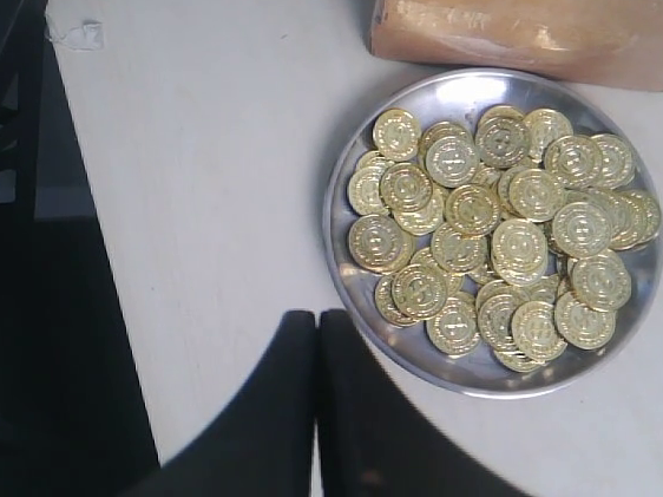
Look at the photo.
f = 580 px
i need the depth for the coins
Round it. 0.36 m
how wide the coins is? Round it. 0.03 m
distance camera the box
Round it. 0.30 m
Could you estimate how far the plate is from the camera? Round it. 0.35 m
